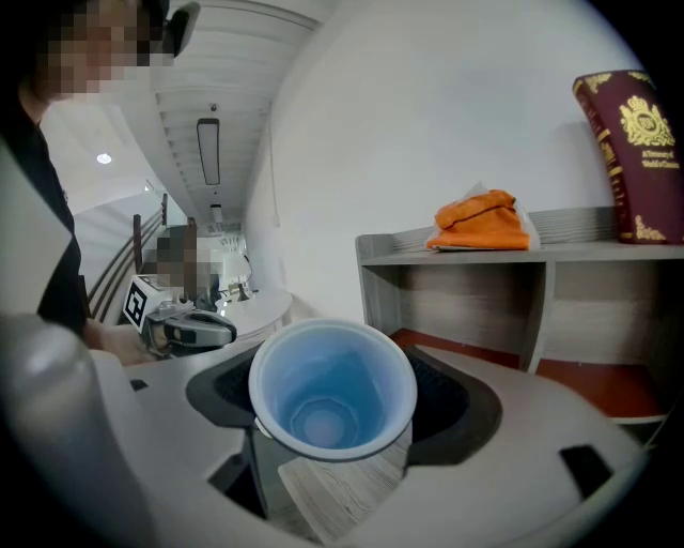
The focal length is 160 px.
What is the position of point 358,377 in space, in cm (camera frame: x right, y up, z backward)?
(1.2, -6.9, -9.3)

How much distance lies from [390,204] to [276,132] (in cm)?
133.8

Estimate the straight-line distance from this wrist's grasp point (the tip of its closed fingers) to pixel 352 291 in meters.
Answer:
0.493

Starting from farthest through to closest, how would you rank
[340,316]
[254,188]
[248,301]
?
[254,188], [248,301], [340,316]

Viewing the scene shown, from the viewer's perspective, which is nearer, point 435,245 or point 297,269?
point 435,245

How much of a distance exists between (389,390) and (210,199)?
13.469ft

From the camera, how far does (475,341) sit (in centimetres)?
27.1

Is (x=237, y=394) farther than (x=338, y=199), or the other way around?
(x=338, y=199)

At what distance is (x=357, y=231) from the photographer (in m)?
0.521

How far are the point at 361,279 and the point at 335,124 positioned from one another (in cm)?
61.5

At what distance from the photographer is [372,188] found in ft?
1.434

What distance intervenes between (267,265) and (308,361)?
6.095 ft

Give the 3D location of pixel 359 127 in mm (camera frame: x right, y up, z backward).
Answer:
(62, 459, -418)

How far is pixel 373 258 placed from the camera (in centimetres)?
33.6

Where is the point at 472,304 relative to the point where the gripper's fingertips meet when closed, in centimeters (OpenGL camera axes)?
(28.1, -1.8, -16.7)

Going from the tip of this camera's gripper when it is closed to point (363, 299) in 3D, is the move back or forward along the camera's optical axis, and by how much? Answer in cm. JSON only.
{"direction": "forward", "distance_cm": 24.4}

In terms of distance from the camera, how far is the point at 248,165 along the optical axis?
2051 millimetres

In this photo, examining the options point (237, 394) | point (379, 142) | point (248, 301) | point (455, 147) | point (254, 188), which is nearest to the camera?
point (237, 394)

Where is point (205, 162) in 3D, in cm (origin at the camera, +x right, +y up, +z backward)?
(-146.1, 117.3, -124.2)

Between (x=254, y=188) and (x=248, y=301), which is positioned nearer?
(x=248, y=301)

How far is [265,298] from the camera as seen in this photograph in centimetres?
114.0

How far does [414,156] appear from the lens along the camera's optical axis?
0.315 meters

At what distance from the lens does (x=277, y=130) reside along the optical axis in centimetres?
102.0

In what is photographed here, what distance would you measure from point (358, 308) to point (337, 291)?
137 millimetres

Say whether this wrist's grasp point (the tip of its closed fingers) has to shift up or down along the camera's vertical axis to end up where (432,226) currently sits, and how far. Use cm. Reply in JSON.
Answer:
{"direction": "up", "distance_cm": 14.8}

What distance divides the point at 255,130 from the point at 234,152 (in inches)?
20.69

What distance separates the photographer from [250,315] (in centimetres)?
77.6
